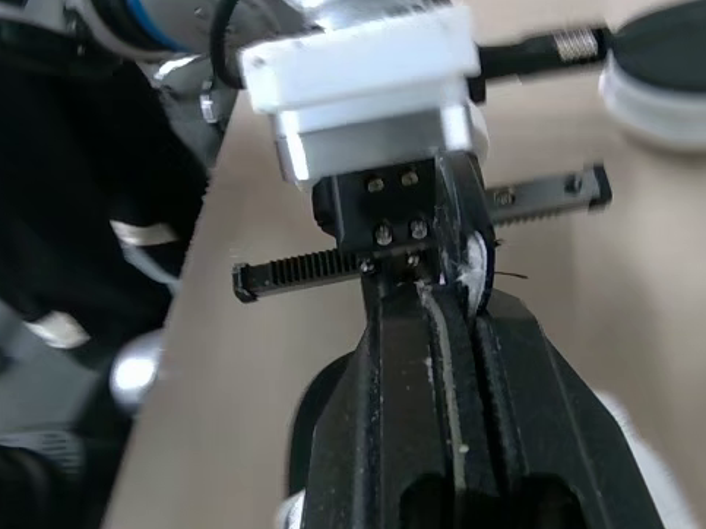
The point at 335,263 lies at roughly 6.8 inches from the camera.
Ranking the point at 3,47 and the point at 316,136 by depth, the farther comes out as the point at 3,47.
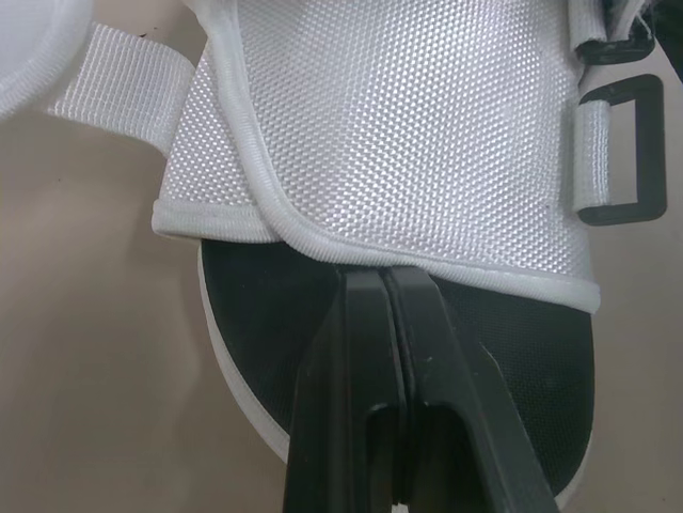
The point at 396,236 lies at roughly 3.7 inches from the camera.
